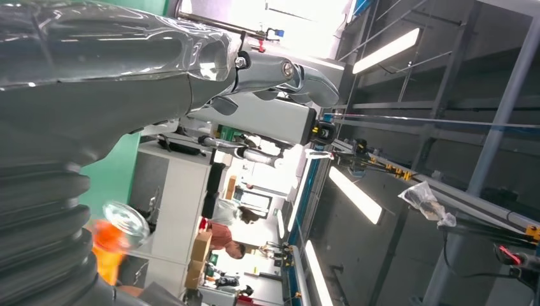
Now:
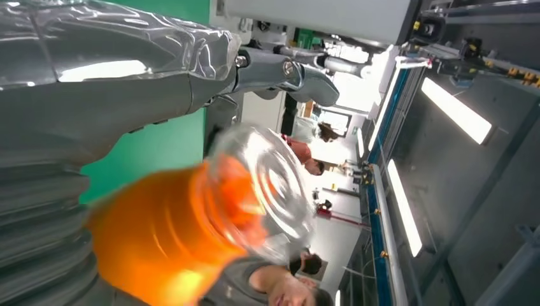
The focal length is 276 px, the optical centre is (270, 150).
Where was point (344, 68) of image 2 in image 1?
[261, 159]
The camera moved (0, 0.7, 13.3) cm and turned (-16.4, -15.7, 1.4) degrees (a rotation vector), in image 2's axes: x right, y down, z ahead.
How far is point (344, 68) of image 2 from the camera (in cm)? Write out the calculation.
In image 1: (261, 159)
Lens distortion: small
With the camera's turn undone = (261, 159) rotated by (16.4, 15.7, -1.4) degrees = (339, 76)
Disparity in y = 76 − 68 = 8 px, too small to triangulate
Estimated depth ≈ 140.9 cm
